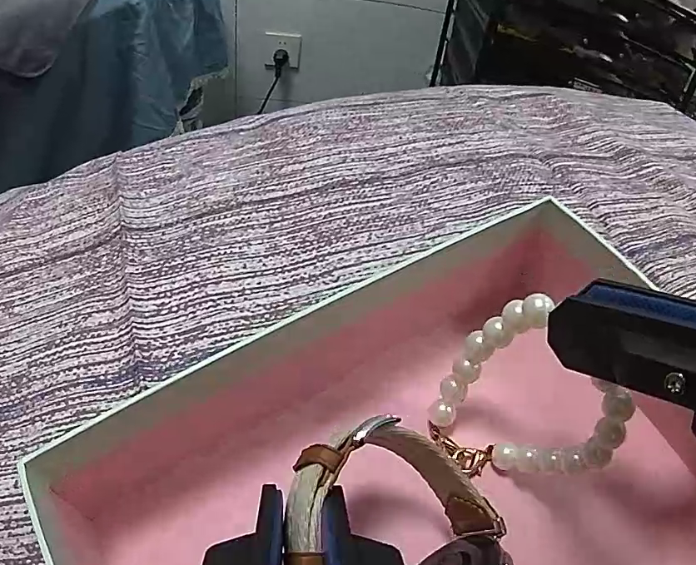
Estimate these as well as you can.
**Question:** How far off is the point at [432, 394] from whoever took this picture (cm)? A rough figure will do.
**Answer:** 18 cm

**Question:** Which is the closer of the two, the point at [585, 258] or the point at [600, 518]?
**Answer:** the point at [600, 518]

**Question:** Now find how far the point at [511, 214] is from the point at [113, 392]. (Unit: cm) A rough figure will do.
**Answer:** 16 cm

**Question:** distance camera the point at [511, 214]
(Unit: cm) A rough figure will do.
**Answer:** 17 cm

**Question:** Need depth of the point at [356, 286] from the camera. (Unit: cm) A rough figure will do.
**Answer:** 15 cm

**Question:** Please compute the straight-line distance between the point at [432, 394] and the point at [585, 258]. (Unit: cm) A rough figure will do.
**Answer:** 8 cm

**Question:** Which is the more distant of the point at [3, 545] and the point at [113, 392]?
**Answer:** the point at [113, 392]

